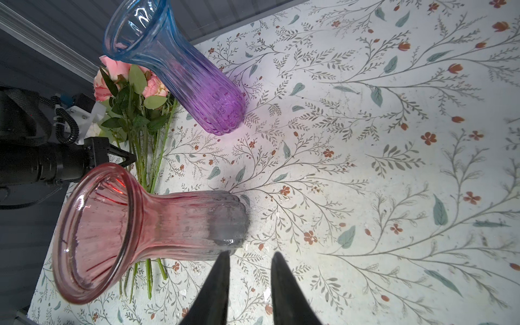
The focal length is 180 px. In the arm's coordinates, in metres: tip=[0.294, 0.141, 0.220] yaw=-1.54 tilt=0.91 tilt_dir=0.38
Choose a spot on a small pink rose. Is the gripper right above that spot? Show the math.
Small pink rose: at (156, 88)
Spot straight below the gripper: (303, 242)
Error right in the image ≈ -0.278 m
Error up in the image ≈ 0.299 m
Image right, in the arm's axes = (cos(yaw), sin(yaw)) = (cos(-1.54), sin(-1.54)) = (0.031, -1.000)
Image up, in the arm's axes = (-sin(yaw), cos(yaw)) = (1.000, 0.031)
Move = error right * image right + error up * image up = -0.278 * (0.031, -1.000) + 0.299 * (1.000, 0.031) = (0.290, 0.287) m
Target = tip + move = (0.294, 0.141) + (0.290, 0.287) = (0.584, 0.428) m
Length of the move = sqrt(0.290^2 + 0.287^2) = 0.408 m
Lined up (within 0.02 m)? 0.408 >= 0.02, so no
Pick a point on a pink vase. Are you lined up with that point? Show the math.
Pink vase: at (120, 225)
Spot straight below the gripper: (303, 242)
Error right in the image ≈ -0.163 m
Error up in the image ≈ 0.022 m
Image right, in the arm's axes = (cos(yaw), sin(yaw)) = (cos(-1.54), sin(-1.54)) = (0.031, -1.000)
Image up, in the arm's axes = (-sin(yaw), cos(yaw)) = (1.000, 0.031)
Move = error right * image right + error up * image up = -0.163 * (0.031, -1.000) + 0.022 * (1.000, 0.031) = (0.017, 0.164) m
Target = tip + move = (0.294, 0.141) + (0.017, 0.164) = (0.311, 0.305) m
Length of the move = sqrt(0.017^2 + 0.164^2) = 0.165 m
Lined up (within 0.02 m)? 0.165 >= 0.02, so no
